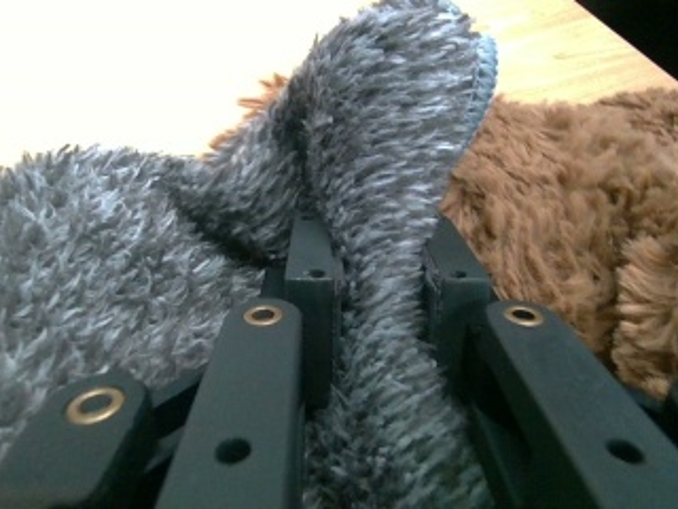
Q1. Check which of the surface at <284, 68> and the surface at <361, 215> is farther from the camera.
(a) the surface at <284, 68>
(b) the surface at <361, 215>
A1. (a)

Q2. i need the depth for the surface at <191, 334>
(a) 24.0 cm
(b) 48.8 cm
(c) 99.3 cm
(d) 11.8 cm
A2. (d)

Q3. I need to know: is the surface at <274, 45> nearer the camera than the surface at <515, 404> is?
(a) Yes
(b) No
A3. (b)

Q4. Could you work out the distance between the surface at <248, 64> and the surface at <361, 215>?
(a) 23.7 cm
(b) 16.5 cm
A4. (a)

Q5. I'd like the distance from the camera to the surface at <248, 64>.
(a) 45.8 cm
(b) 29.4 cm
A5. (b)

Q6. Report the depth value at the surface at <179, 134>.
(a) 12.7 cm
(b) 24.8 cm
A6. (b)

